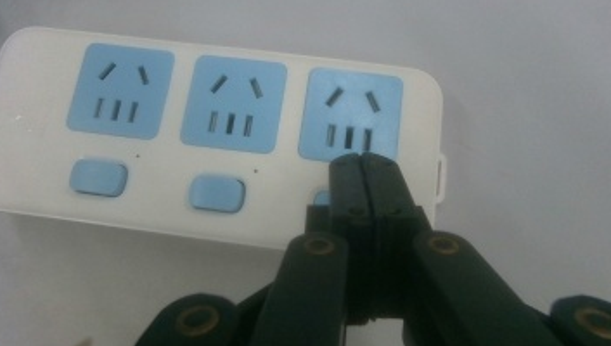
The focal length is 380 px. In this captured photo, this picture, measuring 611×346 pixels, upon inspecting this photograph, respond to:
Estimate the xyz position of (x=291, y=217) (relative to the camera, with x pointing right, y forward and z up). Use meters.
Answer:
(-0.004, 0.128, -0.015)

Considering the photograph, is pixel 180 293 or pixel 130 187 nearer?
pixel 130 187

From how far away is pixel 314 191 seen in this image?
12.9 centimetres

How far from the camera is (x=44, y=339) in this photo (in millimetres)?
155

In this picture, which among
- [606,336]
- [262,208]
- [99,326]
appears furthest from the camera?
[99,326]

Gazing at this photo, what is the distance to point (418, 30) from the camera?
16.6cm

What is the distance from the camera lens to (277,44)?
170 mm

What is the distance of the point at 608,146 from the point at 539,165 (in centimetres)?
3.2

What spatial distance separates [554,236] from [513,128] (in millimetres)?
47

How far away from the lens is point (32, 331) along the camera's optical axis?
0.155m

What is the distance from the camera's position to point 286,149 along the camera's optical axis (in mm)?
131

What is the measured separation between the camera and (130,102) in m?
0.137

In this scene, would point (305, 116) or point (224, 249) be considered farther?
point (224, 249)

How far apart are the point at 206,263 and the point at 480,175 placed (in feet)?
0.389

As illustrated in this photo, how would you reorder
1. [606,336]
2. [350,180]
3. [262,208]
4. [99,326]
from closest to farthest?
[606,336], [350,180], [262,208], [99,326]

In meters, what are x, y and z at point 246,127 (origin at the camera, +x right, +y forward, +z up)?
(-0.020, 0.133, 0.016)

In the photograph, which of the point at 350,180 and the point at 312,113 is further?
the point at 312,113

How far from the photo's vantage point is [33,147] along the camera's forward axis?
0.137 m

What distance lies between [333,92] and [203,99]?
4.6cm

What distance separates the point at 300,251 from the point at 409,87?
0.278 feet

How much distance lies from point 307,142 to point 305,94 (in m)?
0.018

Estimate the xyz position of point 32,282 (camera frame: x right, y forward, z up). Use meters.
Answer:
(-0.110, 0.158, -0.044)

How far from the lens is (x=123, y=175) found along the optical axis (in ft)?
0.434
